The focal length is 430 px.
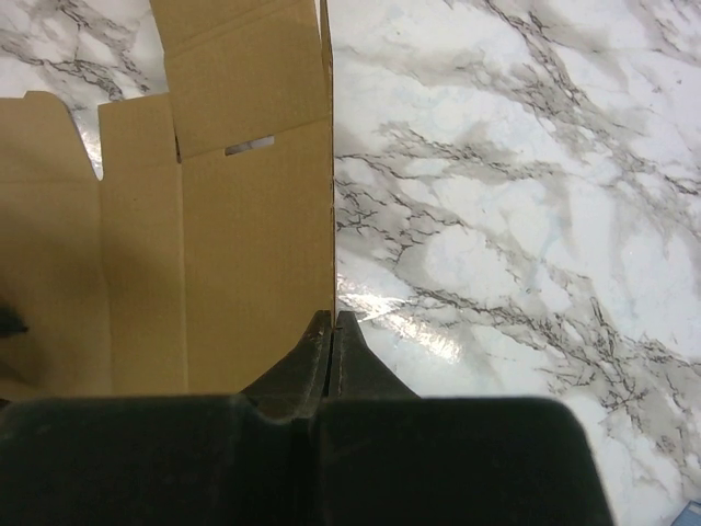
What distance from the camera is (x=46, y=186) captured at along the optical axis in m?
0.22

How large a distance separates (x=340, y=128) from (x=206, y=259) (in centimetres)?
11.2

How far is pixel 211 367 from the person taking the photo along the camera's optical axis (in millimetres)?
218

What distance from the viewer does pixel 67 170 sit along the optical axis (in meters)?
0.23

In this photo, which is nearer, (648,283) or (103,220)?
(103,220)

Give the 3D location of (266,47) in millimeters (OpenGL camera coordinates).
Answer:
(-39, 98, -193)

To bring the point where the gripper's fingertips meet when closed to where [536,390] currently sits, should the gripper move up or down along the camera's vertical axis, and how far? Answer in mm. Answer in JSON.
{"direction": "down", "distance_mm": 62}

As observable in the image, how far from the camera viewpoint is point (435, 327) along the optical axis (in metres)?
0.27

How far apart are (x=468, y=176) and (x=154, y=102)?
7.41 inches

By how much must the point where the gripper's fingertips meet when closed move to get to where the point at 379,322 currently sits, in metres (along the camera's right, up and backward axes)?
(0.022, -0.015, -0.111)

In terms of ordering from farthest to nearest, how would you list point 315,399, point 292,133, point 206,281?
point 206,281
point 292,133
point 315,399

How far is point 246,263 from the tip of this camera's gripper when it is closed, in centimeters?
7.6

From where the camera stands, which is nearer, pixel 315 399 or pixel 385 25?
pixel 315 399

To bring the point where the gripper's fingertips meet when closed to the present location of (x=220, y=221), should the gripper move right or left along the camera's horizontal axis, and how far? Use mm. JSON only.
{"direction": "left", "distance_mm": 60}

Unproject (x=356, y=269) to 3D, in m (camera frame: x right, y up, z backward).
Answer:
(0.002, -0.002, -0.259)

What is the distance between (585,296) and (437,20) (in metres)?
0.21

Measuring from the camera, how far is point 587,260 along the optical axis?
0.951 feet

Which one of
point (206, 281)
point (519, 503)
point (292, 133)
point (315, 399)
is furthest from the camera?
point (206, 281)

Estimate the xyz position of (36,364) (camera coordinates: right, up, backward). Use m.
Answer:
(-0.163, -0.051, -0.219)

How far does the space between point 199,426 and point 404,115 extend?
263mm

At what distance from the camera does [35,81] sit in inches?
9.02

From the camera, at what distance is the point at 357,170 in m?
0.26

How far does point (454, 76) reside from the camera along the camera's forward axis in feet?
0.91

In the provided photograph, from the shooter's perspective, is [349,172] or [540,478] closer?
[540,478]

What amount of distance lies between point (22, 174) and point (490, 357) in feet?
0.93

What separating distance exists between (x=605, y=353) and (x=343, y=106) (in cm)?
23.8

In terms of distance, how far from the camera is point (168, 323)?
0.22m
